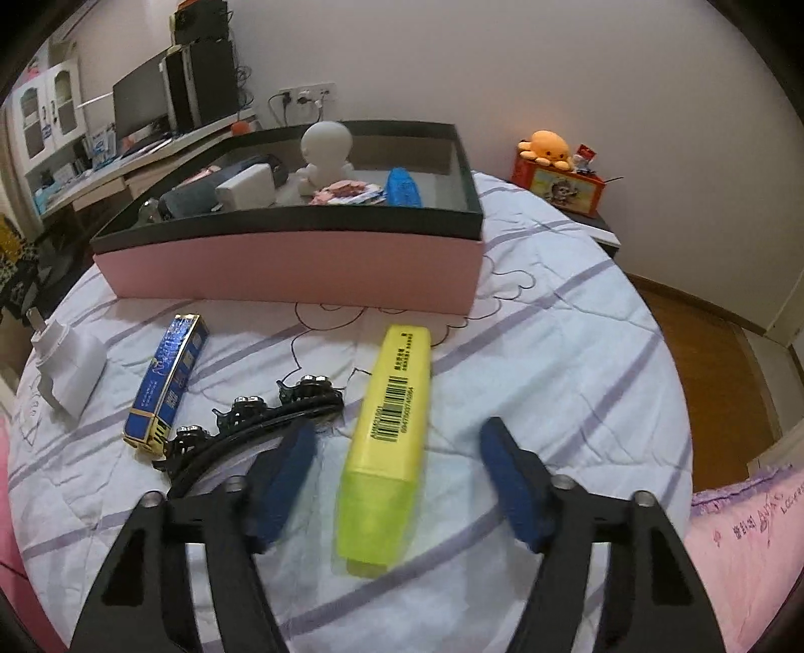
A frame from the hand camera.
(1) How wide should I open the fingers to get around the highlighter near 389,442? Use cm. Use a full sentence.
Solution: The true width of the highlighter near 389,442 is 2.5cm.
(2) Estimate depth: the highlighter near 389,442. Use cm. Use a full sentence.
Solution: The highlighter near 389,442 lies at roughly 10.0cm from the camera.
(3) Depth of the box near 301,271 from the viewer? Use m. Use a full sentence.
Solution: From the lens, the box near 301,271 is about 0.152m away.
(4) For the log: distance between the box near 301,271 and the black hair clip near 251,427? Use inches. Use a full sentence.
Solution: Between the box near 301,271 and the black hair clip near 251,427, the distance is 3.2in.
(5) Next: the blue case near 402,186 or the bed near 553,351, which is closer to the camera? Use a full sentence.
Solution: Between the blue case near 402,186 and the bed near 553,351, the lens is nearest to the bed.
